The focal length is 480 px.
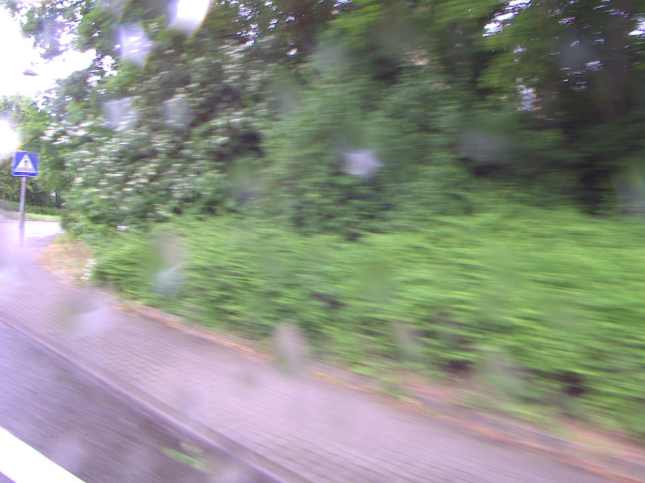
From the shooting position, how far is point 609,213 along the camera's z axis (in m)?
5.57

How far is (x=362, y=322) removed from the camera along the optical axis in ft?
16.5

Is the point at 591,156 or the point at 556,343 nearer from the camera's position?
the point at 556,343

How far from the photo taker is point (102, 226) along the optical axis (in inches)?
434

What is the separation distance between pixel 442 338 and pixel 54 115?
1567 cm

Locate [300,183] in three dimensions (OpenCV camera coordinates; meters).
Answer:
(-0.29, -0.73, 6.22)

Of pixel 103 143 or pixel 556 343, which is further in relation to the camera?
pixel 103 143

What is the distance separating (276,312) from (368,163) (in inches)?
98.7

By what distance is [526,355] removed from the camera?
12.8 feet

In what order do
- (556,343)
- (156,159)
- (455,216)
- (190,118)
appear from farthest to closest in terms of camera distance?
(156,159)
(190,118)
(455,216)
(556,343)

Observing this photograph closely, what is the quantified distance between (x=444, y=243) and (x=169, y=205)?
5286mm

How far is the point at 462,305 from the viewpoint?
14.4ft

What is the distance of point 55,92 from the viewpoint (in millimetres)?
13902

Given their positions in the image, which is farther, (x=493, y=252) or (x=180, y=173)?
(x=180, y=173)

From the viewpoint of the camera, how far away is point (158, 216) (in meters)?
8.71

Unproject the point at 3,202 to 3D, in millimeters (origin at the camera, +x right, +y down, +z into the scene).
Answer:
(-40003, -4781, 60149)

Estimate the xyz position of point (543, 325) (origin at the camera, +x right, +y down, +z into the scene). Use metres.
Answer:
(1.79, 0.66, 3.85)

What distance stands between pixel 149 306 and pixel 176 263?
974 millimetres

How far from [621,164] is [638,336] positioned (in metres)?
3.55

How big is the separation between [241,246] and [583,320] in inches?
156

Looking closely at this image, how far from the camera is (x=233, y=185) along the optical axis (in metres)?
8.03

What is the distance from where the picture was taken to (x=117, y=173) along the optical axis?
9.28 m

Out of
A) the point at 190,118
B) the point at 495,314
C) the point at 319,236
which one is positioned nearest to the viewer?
the point at 495,314
